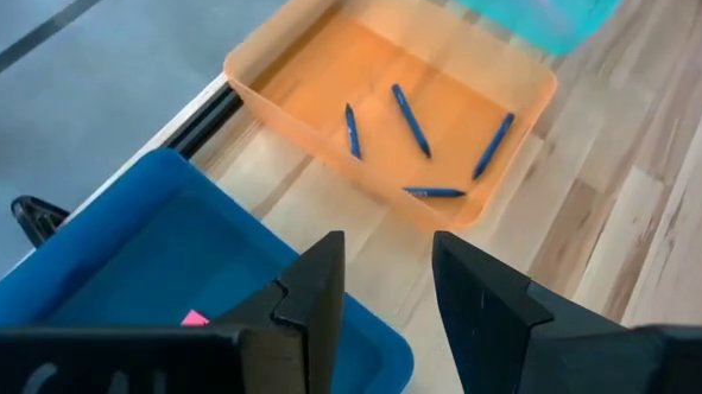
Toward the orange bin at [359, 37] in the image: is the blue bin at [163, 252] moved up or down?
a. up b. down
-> a.
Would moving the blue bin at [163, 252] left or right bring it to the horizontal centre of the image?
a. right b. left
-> a.
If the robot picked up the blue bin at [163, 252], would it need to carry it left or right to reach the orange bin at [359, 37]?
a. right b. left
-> a.
